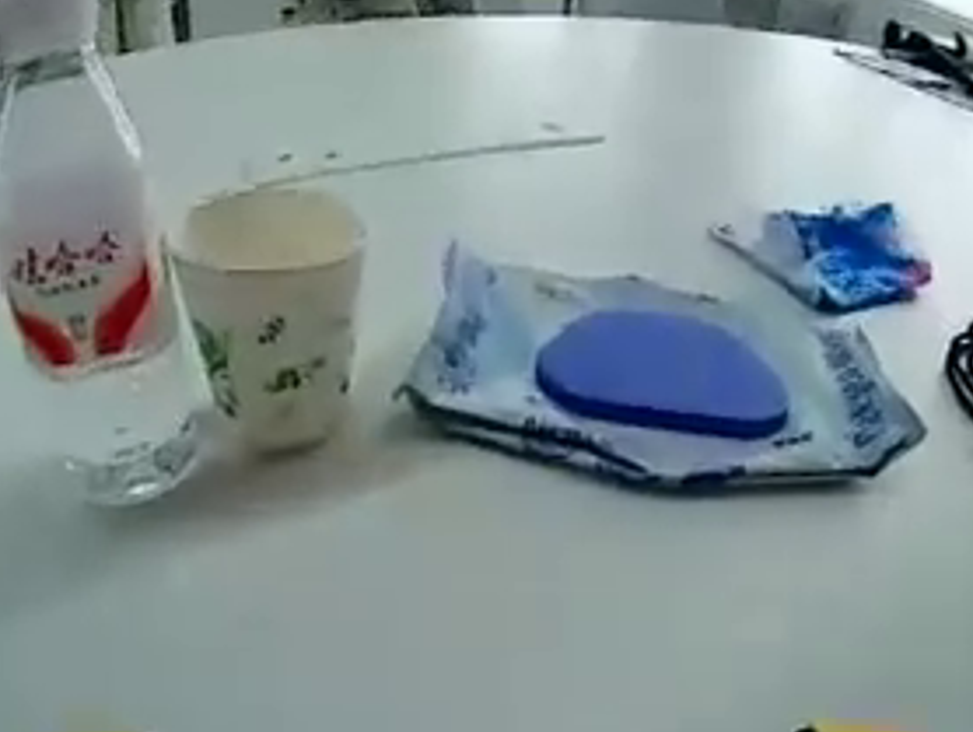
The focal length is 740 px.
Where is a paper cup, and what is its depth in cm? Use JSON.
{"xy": [267, 313], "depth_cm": 22.8}
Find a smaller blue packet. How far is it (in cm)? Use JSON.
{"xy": [831, 250], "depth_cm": 42.4}
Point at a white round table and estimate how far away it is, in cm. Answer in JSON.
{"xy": [488, 639], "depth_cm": 21.7}
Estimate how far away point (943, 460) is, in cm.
29.2
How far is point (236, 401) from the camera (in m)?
0.255
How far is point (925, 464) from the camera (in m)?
0.289
